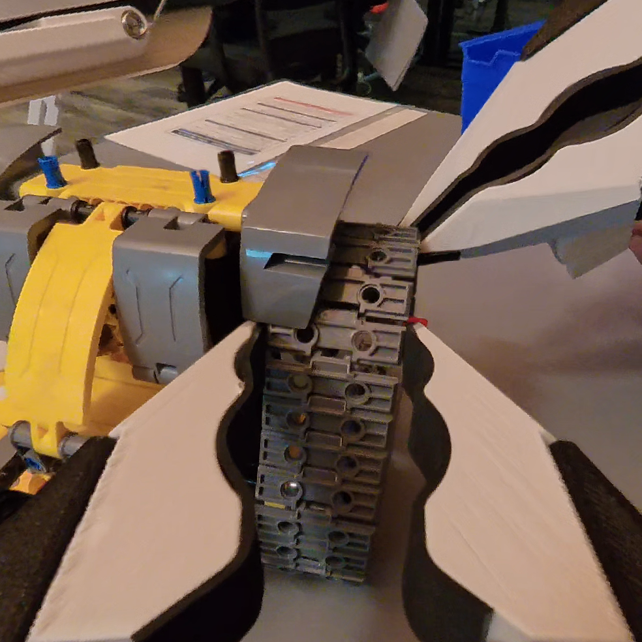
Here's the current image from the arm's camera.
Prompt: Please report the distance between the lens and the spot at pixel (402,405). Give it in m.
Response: Roughly 0.251 m.

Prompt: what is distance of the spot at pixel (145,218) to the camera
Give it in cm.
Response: Roughly 14.5 cm.

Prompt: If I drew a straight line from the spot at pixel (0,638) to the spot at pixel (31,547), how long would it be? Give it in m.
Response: Roughly 0.014 m.

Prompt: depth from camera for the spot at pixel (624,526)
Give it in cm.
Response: Roughly 7.2 cm.

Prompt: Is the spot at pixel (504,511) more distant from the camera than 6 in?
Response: Nope.

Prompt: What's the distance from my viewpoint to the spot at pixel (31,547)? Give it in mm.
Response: Roughly 72 mm.

